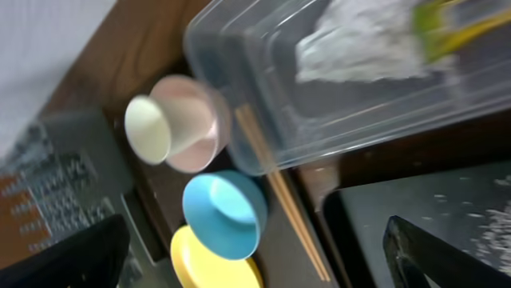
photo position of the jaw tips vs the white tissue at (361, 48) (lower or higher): lower
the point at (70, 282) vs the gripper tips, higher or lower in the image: lower
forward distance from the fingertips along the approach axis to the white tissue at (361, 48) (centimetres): 15.8
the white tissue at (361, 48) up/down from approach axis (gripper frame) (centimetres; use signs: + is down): -5.3
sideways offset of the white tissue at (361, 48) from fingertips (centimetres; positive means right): +9.0
